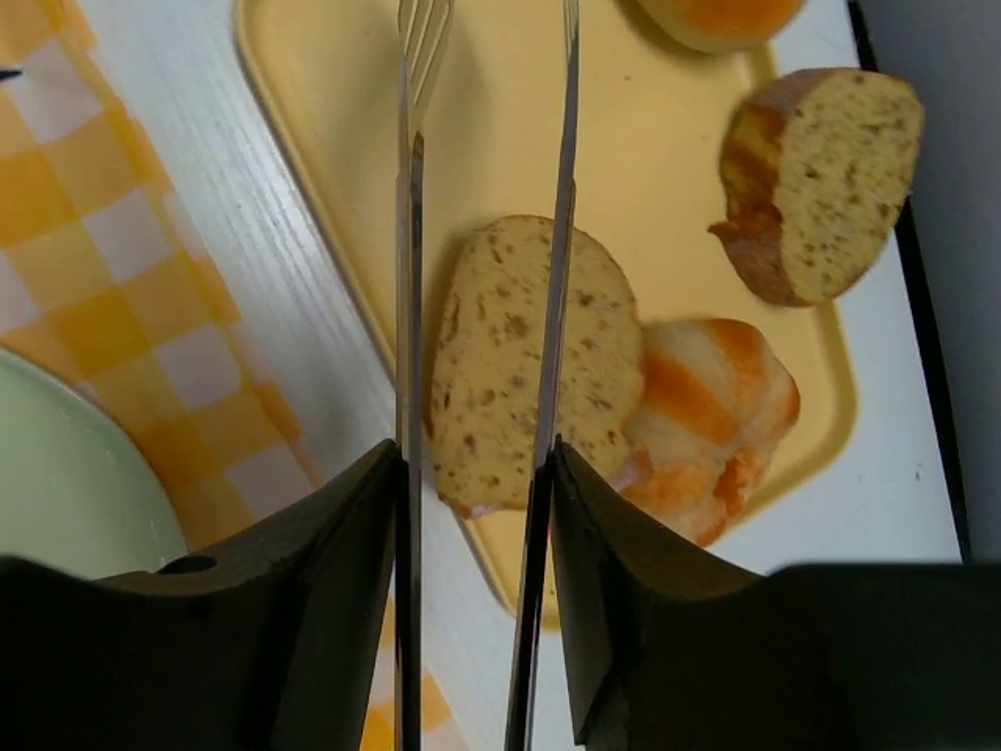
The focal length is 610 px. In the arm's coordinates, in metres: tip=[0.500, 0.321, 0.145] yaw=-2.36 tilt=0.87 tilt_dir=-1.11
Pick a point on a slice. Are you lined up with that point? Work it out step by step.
Slice: pixel (818, 157)
Going straight down, the gripper lands at: (390, 403)
Error right in the image ≈ 0.184 m
Error up in the image ≈ 0.109 m
Image right, in the arm's axes = (cos(yaw), sin(yaw)) = (cos(-2.36), sin(-2.36)) = (-0.710, -0.704)
Image up, in the arm's axes = (-sin(yaw), cos(yaw)) = (0.704, -0.710)
Move = error right · image right + error up · image up = 0.184 · (-0.710, -0.704) + 0.109 · (0.704, -0.710) = (-0.054, -0.207) m
Target = tip + move = (0.500, 0.321) + (-0.054, -0.207) = (0.446, 0.114) m
Length of the move = √((-0.054)² + (-0.207)²) = 0.214 m
Lined up (within 0.02 m)? 0.214 ≥ 0.02, so no
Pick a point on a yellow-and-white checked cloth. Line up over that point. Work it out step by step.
Yellow-and-white checked cloth: pixel (116, 301)
Going straight down, the gripper lands at: (390, 403)
Error right in the image ≈ -0.097 m
Error up in the image ≈ 0.040 m
Image right, in the arm's axes = (cos(yaw), sin(yaw)) = (cos(-2.36), sin(-2.36)) = (-0.710, -0.704)
Image up, in the arm's axes = (-sin(yaw), cos(yaw)) = (0.704, -0.710)
Move = error right · image right + error up · image up = -0.097 · (-0.710, -0.704) + 0.040 · (0.704, -0.710) = (0.097, 0.040) m
Target = tip + move = (0.500, 0.321) + (0.097, 0.040) = (0.597, 0.361) m
Length of the move = √(0.097² + 0.040²) = 0.105 m
Lined up before moving (within 0.02 m)? 0.105 ≥ 0.02, so no
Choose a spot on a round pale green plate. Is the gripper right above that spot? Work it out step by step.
Round pale green plate: pixel (85, 507)
Going straight down, the gripper lands at: (390, 403)
Error right in the image ≈ -0.110 m
Error up in the image ≈ -0.033 m
Image right, in the arm's axes = (cos(yaw), sin(yaw)) = (cos(-2.36), sin(-2.36)) = (-0.710, -0.704)
Image up, in the arm's axes = (-sin(yaw), cos(yaw)) = (0.704, -0.710)
Move = error right · image right + error up · image up = -0.110 · (-0.710, -0.704) + (-0.033) · (0.704, -0.710) = (0.055, 0.101) m
Target = tip + move = (0.500, 0.321) + (0.055, 0.101) = (0.555, 0.422) m
Length of the move = √(0.055² + 0.101²) = 0.115 m
Lined up (within 0.02 m)? 0.115 ≥ 0.02, so no
